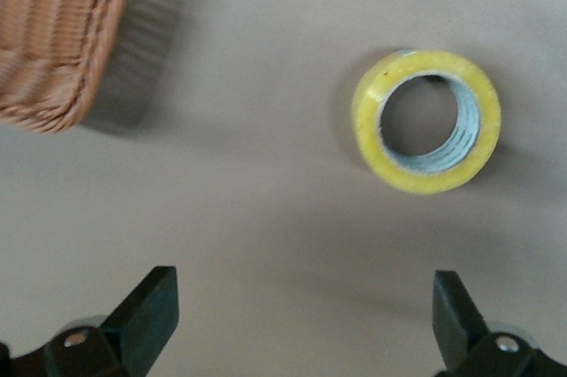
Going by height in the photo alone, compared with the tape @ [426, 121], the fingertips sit lower.
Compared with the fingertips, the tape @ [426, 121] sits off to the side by 90 mm right.
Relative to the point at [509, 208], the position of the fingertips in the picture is lower.
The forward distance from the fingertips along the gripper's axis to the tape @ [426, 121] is 218 mm.
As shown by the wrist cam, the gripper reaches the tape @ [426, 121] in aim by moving up.
